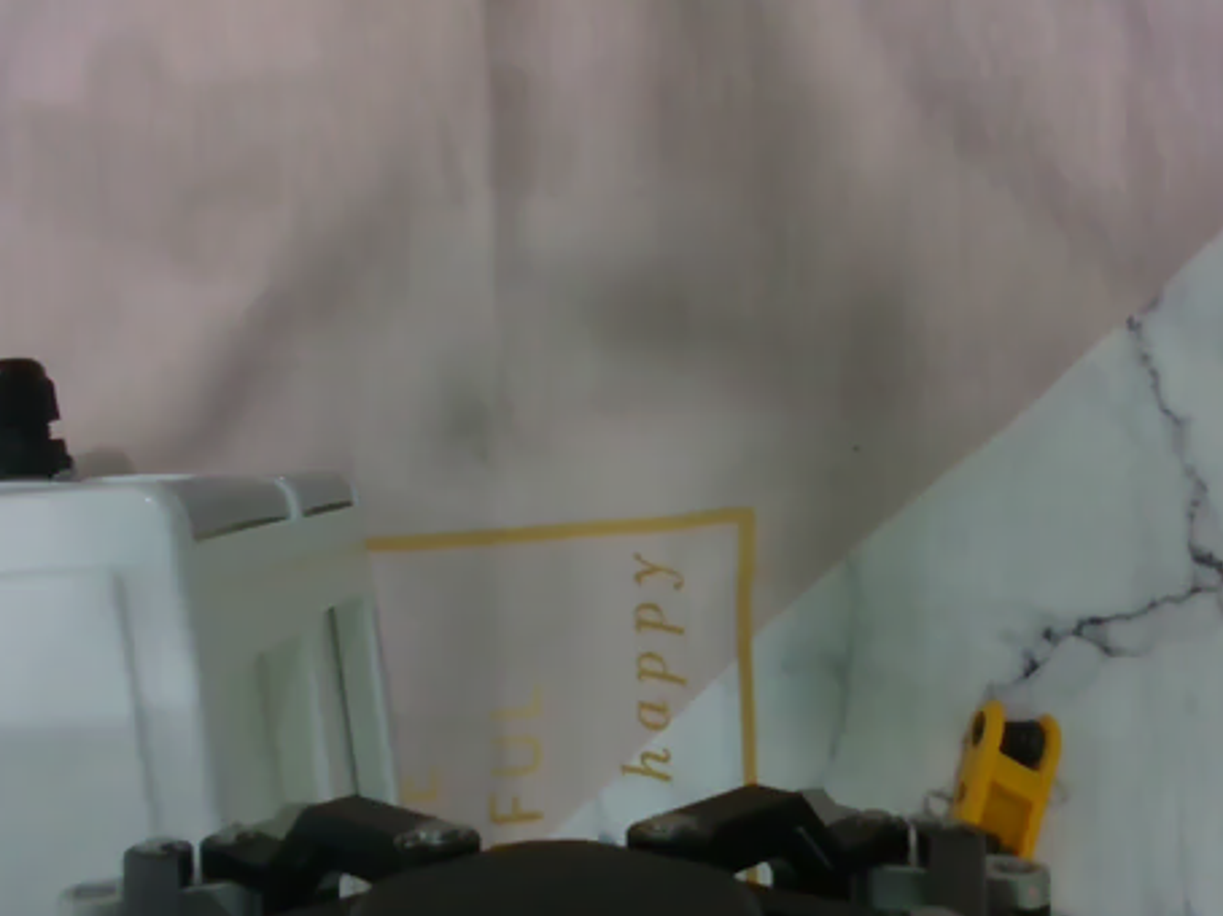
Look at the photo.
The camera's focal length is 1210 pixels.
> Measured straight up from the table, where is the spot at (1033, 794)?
It's 2.0 centimeters up.
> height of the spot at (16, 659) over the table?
It's 21.7 centimeters up.
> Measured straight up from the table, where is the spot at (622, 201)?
It's 0.0 centimeters up.
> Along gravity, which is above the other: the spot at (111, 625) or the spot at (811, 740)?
The spot at (111, 625) is higher.
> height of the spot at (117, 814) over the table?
It's 21.7 centimeters up.
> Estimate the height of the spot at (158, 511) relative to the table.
Its height is 21.7 centimeters.
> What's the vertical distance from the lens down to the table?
It's 42.3 centimeters up.
